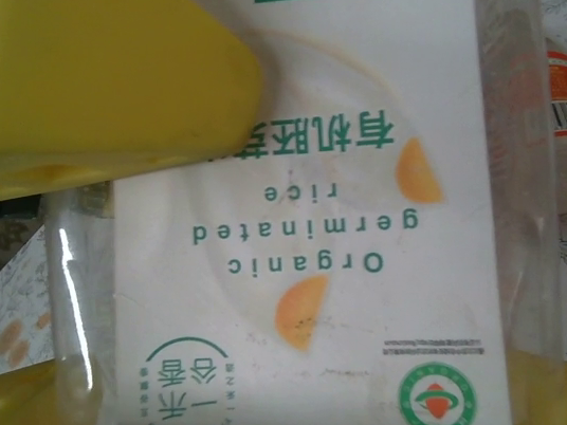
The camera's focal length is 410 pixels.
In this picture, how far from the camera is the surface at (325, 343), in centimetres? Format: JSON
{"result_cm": 6.4}

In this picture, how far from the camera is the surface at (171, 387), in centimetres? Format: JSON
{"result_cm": 6.6}

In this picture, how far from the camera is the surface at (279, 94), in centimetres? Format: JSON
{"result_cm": 6.5}

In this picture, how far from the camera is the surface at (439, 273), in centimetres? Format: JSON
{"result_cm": 6.2}

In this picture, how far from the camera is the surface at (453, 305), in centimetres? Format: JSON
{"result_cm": 6.2}

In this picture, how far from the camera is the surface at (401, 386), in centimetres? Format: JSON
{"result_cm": 6.2}

